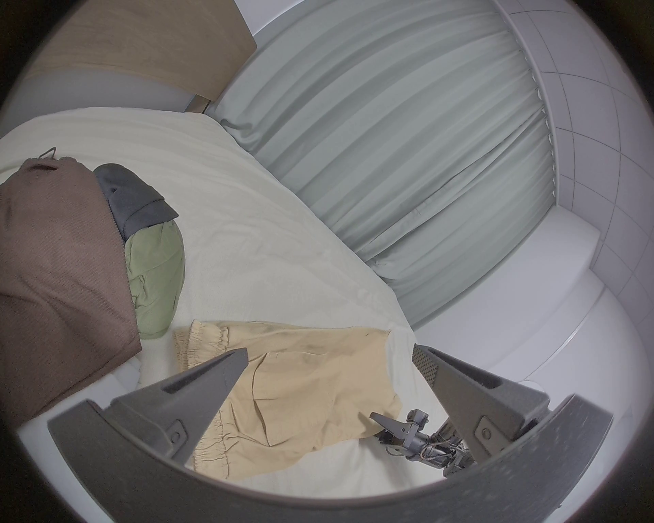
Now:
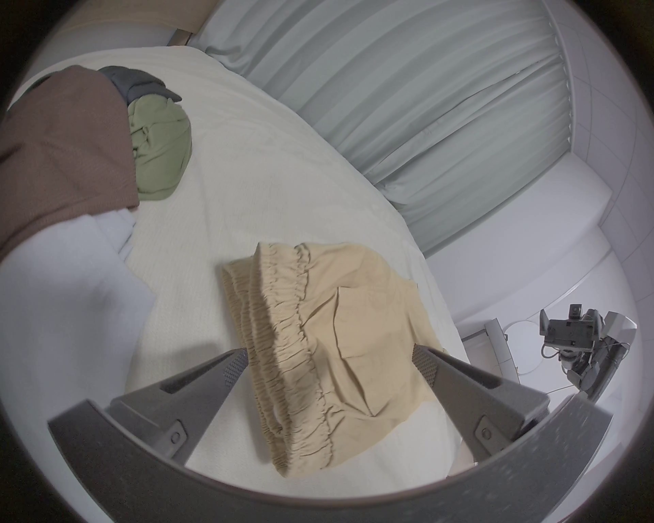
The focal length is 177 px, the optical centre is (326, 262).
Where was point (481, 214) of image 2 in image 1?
[471, 282]
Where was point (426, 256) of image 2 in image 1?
[415, 326]
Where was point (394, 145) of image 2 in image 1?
[385, 225]
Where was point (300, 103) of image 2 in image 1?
[300, 185]
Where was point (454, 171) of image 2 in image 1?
[443, 245]
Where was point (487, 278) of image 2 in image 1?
[481, 344]
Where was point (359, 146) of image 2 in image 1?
[352, 226]
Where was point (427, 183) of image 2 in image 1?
[416, 259]
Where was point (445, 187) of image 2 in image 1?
[434, 261]
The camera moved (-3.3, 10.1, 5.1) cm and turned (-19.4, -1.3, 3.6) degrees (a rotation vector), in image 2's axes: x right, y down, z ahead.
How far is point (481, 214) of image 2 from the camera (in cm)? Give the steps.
In image 1: (471, 282)
Lens distortion: too large to triangulate
Depth ~ 152.7 cm
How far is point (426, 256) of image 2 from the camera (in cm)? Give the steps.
In image 1: (415, 326)
Lens distortion: too large to triangulate
Depth ~ 199.6 cm
